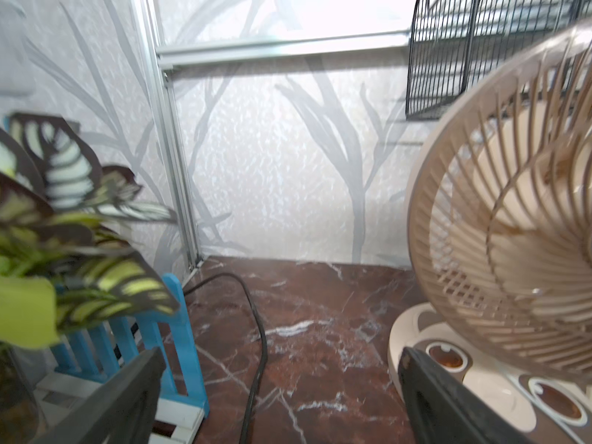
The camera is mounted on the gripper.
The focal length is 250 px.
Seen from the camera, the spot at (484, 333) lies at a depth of 211 millimetres.
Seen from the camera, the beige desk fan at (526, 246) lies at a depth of 191 millimetres.
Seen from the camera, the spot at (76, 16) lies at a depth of 322 millimetres.
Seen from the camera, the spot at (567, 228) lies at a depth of 180 millimetres.
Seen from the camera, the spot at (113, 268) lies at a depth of 115 millimetres.
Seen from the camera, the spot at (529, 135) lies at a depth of 172 millimetres.
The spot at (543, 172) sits 178 millimetres from the camera.
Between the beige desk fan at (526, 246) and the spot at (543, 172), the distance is 49 millimetres.
